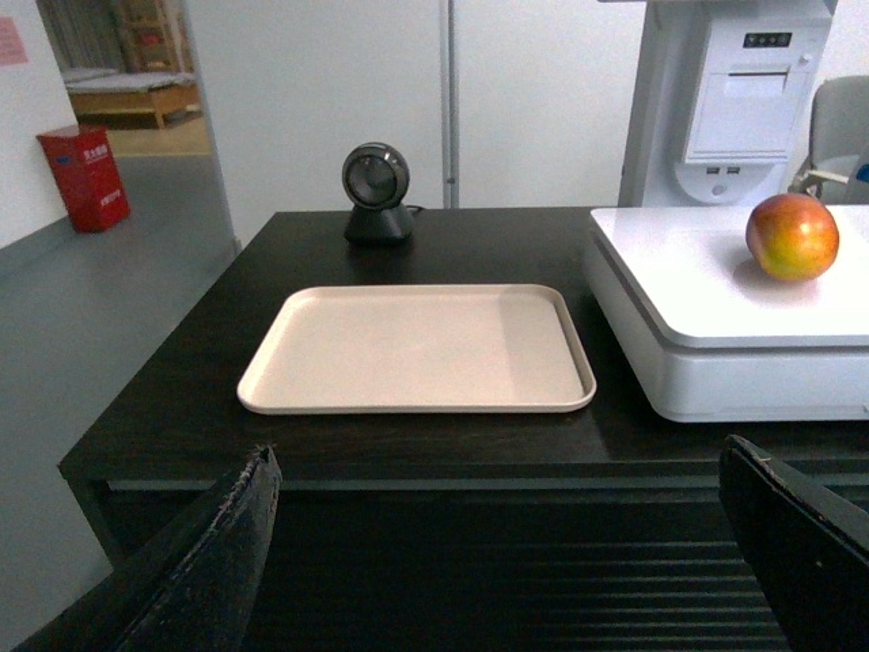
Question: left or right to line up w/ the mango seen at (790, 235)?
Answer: right

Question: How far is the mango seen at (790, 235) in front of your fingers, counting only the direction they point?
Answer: 31.9 cm

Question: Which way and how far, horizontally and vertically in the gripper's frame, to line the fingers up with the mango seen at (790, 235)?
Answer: 25.5 cm to the right, then 7.4 cm down

